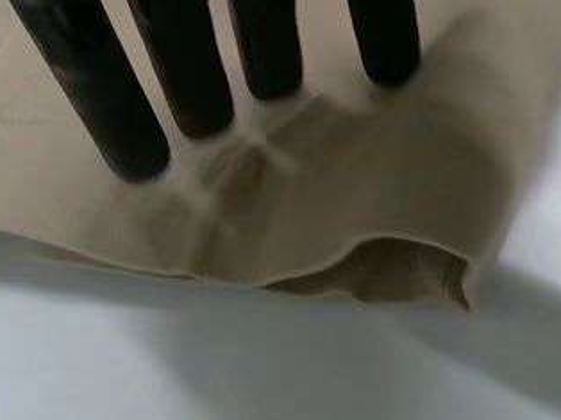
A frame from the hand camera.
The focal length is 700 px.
<question>Looking at this photo, what's the depth of point (526, 406)? In cm, please. Digits only.</question>
<answer>19.5</answer>
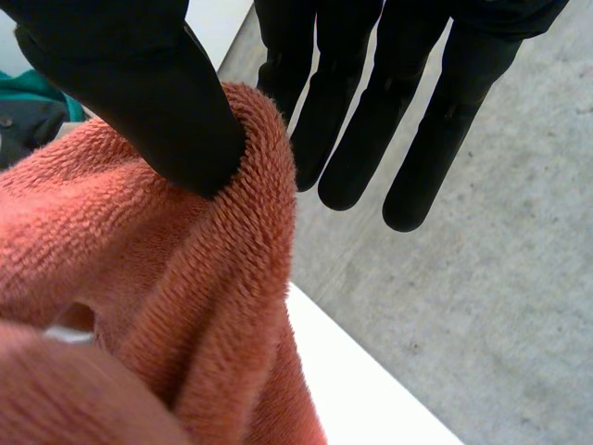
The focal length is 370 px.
<question>Looking at this photo, what's the depth of point (363, 206)? In cm, please. Digits only.</question>
<answer>76.1</answer>
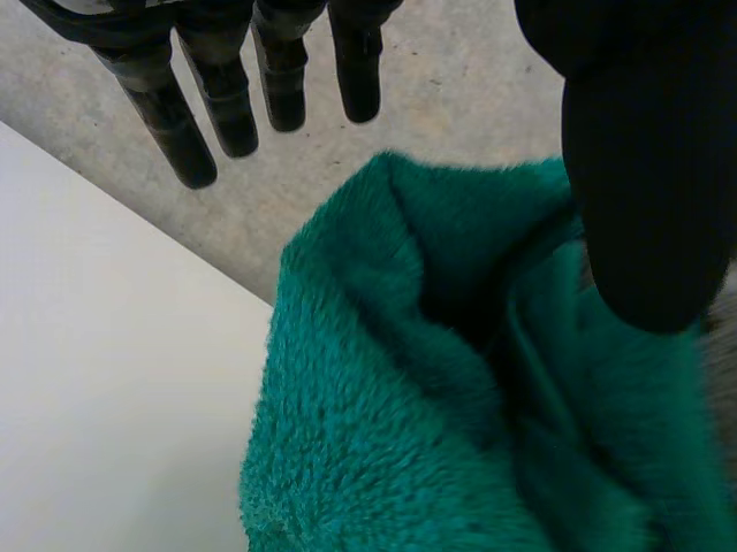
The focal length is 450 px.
<question>Looking at this photo, what's the depth of point (22, 188)? In cm, please. Digits only.</question>
<answer>41.4</answer>
